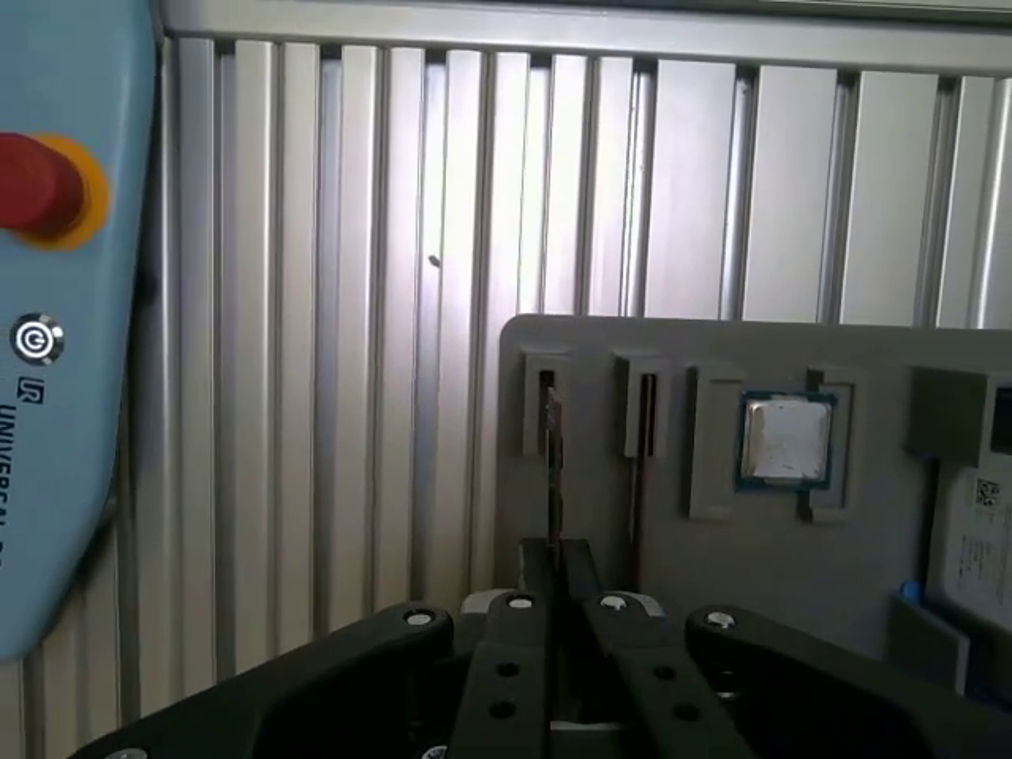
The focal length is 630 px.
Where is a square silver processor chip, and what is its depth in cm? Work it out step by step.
Location: (785, 435)
Edges: (742, 437), (828, 442)
Apparent span = √((828 - 742)² + (442 - 437)²) = 86 px
True span ≈ 3.3 cm
Depth = focal length × true span / apparent span = 630 × 3.3 / 86 = 24.2 cm
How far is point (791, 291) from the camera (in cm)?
24.4
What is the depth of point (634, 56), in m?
0.236
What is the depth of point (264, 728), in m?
0.078
